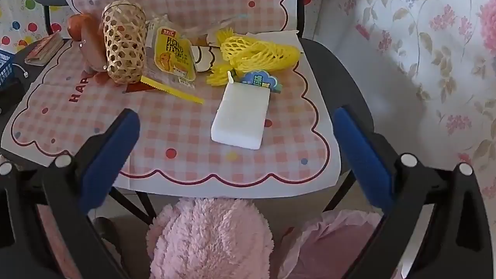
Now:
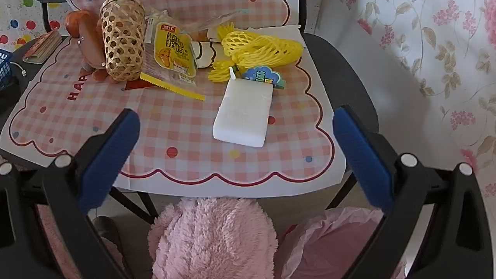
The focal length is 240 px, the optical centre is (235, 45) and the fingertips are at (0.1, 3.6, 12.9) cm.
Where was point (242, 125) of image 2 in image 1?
[240, 128]
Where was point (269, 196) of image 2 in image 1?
[266, 197]
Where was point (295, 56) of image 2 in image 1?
[291, 60]
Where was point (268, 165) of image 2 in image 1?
[264, 167]
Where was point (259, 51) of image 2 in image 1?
[256, 56]
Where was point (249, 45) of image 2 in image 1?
[247, 50]
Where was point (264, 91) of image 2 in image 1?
[262, 95]
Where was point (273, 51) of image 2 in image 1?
[270, 56]
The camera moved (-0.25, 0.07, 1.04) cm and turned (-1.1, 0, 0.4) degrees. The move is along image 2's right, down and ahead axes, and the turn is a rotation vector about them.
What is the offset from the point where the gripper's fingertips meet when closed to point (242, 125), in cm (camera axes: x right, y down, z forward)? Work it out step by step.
Match in image 1: (240, 128)
Lens distortion: small
Corrected for the turn = (240, 128) rotated by (1.1, 0, -0.4) degrees = (241, 123)
Disparity in y = 123 − 125 = -2 px, too small to triangulate
Depth by eye ≈ 30.0 cm
Right of the camera ≈ 1.0 cm
Down from the camera ≈ 10.5 cm
Offset = (right, down, depth) − fingertips = (1.0, 10.5, 30.0) − (0.1, 3.6, 12.9) = (0.9, 6.9, 17.1) cm
Would the fingertips close on that exact spot? no
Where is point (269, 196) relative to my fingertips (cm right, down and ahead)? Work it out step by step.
Match in image 1: (266, 197)
Lens distortion: too large to triangulate
Depth by eye ≈ 26.5 cm
Right of the camera ≈ 4.5 cm
Down from the camera ≈ 19.8 cm
Offset = (right, down, depth) − fingertips = (4.5, 19.8, 26.5) − (0.1, 3.6, 12.9) = (4.4, 16.2, 13.6) cm
Would the fingertips close on that exact spot? no
